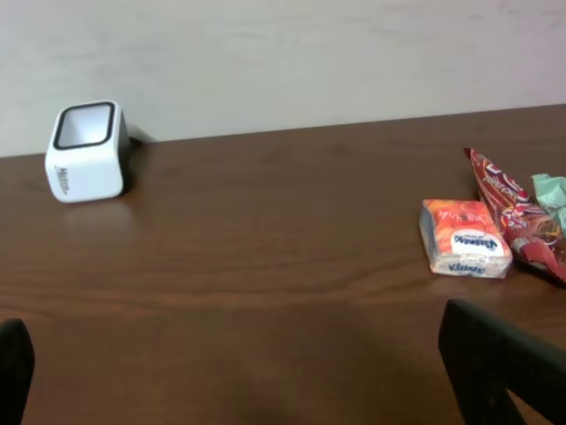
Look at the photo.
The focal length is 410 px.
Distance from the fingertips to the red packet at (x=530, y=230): 34.2 centimetres.
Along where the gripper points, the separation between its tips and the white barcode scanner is 40.6 centimetres.
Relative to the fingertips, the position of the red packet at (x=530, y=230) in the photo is higher.
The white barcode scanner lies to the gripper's left.
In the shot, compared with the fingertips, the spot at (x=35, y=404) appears lower.
